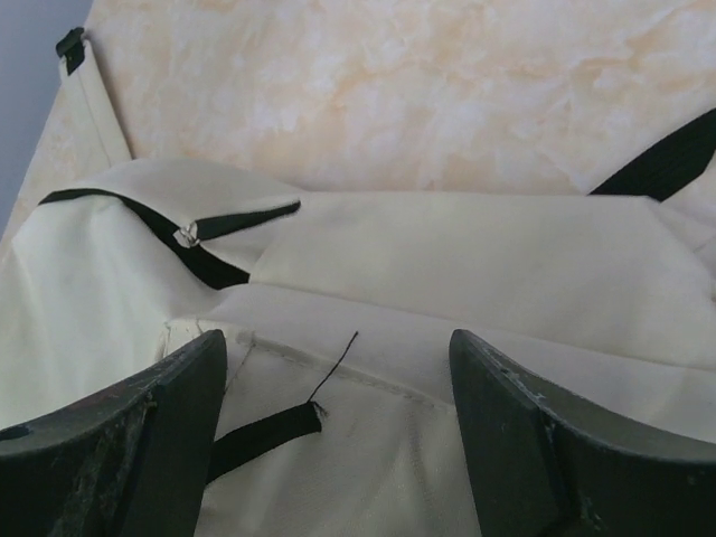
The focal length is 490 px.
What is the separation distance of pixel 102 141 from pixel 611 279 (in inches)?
18.12

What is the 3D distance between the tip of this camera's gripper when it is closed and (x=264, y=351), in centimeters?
2.7

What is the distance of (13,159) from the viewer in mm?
556

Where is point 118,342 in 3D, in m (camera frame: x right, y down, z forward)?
(-0.102, 0.032, 0.203)

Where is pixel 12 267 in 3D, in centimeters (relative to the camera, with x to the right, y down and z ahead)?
(-19.2, 0.0, 26.4)

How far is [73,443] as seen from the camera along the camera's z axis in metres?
0.065

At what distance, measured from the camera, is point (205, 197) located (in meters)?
0.224

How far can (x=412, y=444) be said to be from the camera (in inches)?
5.49

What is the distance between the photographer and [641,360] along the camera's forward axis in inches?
5.90

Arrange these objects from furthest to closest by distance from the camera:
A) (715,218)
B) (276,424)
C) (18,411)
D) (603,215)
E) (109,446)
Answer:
(18,411)
(715,218)
(603,215)
(276,424)
(109,446)

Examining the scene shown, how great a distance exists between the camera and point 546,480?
0.078m

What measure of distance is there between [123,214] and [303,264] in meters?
0.092

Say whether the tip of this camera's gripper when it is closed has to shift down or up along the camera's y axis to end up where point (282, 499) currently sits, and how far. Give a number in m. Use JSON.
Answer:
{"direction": "down", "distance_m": 0.046}

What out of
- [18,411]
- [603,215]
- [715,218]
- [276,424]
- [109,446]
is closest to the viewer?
[109,446]

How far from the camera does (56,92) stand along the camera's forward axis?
56.0cm

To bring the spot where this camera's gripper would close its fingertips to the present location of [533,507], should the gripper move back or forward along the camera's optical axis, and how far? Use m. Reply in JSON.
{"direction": "back", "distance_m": 0.064}

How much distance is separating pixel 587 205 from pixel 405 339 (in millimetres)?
84

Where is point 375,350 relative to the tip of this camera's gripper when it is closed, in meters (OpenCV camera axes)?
(0.011, 0.005, 0.008)

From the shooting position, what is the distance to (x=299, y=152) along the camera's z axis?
34.0cm

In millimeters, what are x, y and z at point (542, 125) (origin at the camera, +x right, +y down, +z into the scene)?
(99, -77, 261)

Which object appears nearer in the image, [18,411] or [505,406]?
[505,406]

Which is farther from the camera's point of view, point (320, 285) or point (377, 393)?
point (320, 285)

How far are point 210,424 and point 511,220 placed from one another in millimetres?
127

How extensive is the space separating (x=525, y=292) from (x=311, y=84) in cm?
24.0

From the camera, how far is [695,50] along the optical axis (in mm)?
230

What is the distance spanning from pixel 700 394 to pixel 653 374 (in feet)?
0.041

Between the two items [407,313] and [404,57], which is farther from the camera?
[404,57]
